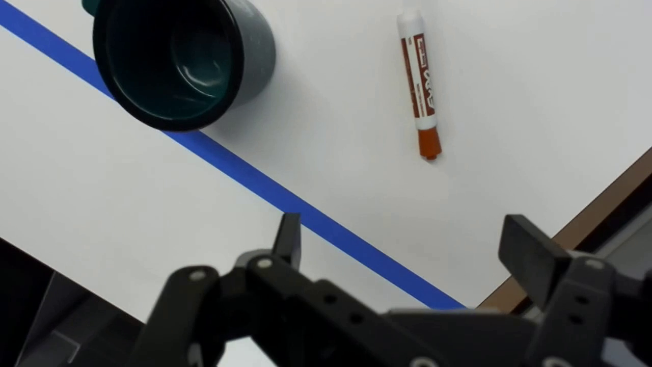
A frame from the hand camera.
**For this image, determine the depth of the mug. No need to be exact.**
about 26 centimetres

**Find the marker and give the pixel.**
(420, 86)

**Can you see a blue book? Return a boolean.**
false

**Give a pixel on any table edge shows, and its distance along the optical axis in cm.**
(601, 201), 33 centimetres

